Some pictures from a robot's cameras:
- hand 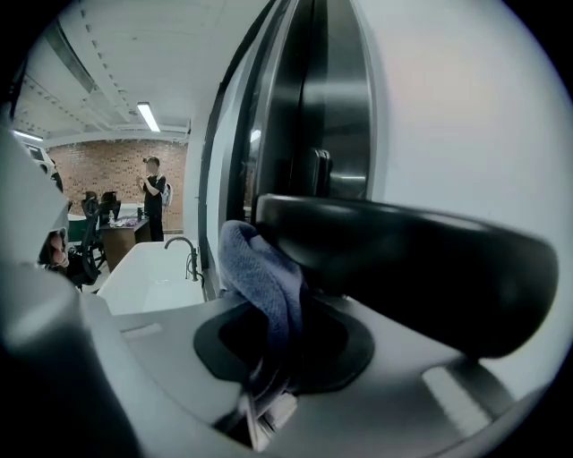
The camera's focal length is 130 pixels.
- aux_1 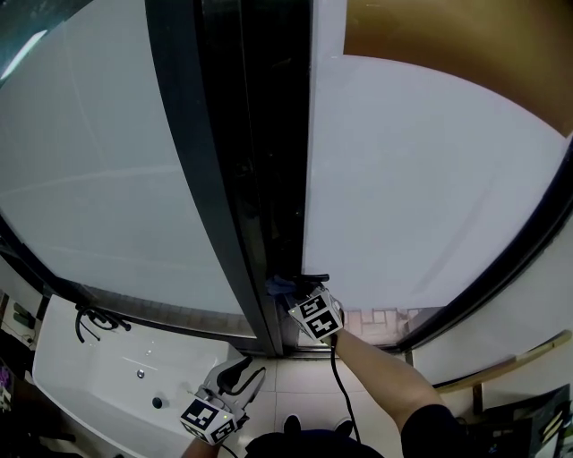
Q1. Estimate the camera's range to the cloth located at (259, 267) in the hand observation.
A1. It's roughly 8.8 centimeters from the lens.

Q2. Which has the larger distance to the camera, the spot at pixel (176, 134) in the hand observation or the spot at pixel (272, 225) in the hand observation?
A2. My answer is the spot at pixel (176, 134) in the hand observation.

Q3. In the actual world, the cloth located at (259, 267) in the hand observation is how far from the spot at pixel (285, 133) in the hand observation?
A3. It's about 11.6 centimeters.

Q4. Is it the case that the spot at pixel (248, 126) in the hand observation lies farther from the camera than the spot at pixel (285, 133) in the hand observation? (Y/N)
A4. Y

